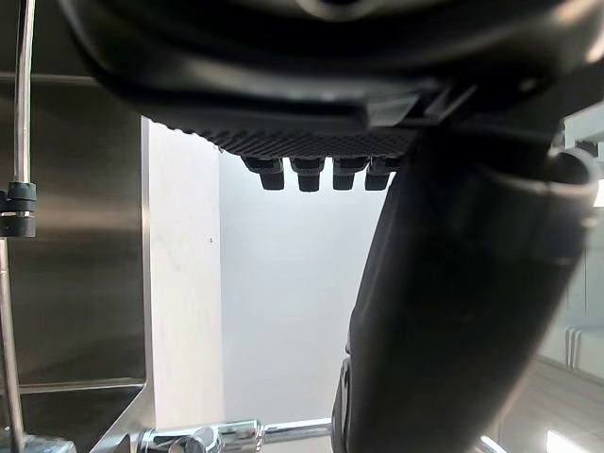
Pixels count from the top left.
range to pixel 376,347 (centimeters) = 6.5
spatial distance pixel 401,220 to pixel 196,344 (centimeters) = 67.4
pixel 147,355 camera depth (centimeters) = 36.4
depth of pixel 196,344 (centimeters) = 62.4
